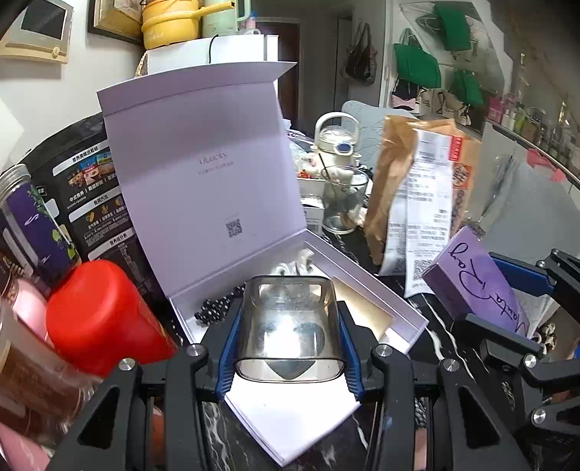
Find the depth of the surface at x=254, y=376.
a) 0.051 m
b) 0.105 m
b
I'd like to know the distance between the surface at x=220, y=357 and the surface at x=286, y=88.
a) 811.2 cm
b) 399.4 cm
b
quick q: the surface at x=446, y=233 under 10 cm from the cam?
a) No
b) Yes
a
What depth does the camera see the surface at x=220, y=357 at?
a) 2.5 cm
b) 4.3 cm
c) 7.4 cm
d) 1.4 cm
c
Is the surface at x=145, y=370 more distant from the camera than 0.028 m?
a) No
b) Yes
b
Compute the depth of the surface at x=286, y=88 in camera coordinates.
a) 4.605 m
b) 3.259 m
b
